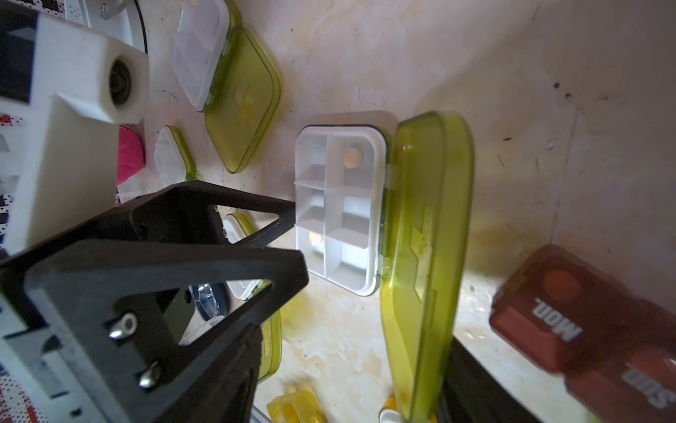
1. In the image, to move the white tray at pixel (339, 192) to the green lid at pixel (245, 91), is the direction down or up?
[1] down [2] up
2
2. As seen in the picture, which way should the gripper move horizontally to make room between itself and the green lid?
[1] left [2] right
2
